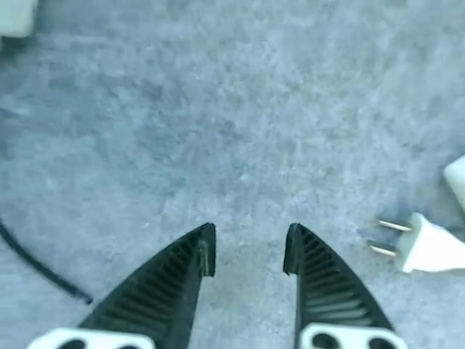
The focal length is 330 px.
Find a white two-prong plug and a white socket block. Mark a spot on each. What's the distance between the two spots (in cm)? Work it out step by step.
White two-prong plug: pixel (426, 247), depth ≈ 13.0 cm
White socket block: pixel (454, 172), depth ≈ 12.4 cm
Gap across the image ≈ 3.0 cm
Depth gap = 13.0 − 12.4 = 0.6 cm
Total distance = √(gap across the image² + depth gap²) = √(3.0² + 0.6²) = 3.1 cm
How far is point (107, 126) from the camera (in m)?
0.124
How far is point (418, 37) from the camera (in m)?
0.111
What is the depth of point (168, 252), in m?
0.103
